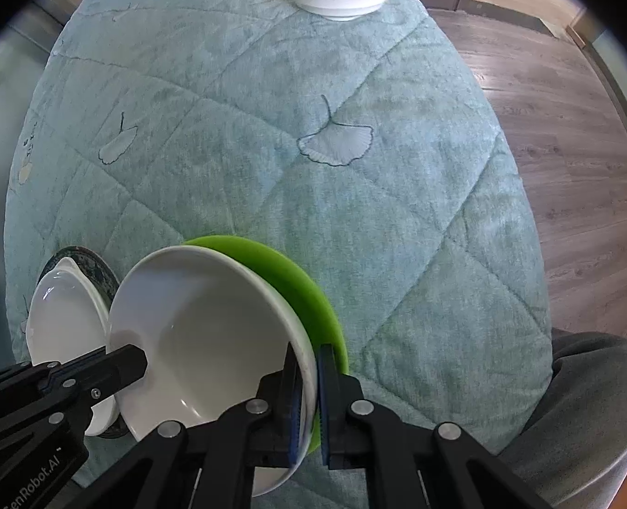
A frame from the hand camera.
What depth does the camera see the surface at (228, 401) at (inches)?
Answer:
5.3 in
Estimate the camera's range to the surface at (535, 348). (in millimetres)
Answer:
151 mm
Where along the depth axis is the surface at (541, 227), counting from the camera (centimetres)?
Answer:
63.1 cm
